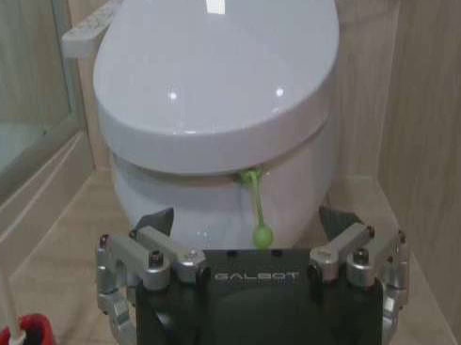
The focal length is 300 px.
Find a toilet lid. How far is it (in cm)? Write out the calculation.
Pixel: (215, 60)
Endpoints: (96, 60), (335, 50)
Apparent size = √((335 − 96)² + (60 − 50)²) = 239 px
Actual size ≈ 31.9 cm
Distance = focal length × actual size ÷ apparent size = 300 × 31.9 ÷ 239 = 40.0 cm
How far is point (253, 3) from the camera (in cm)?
48.6
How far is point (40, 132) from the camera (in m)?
0.944
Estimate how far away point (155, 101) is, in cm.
32.1
